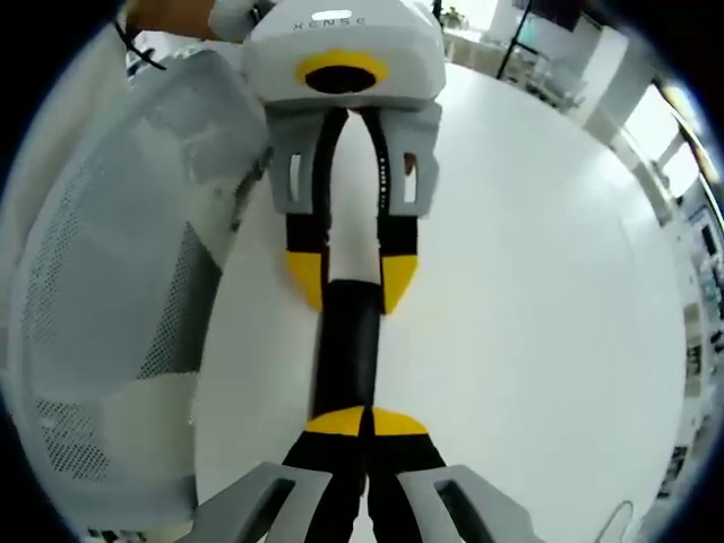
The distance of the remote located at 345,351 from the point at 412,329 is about 0.053 m.
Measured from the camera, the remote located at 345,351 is 0.146 m away.
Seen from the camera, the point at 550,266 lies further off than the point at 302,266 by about 0.056 m.
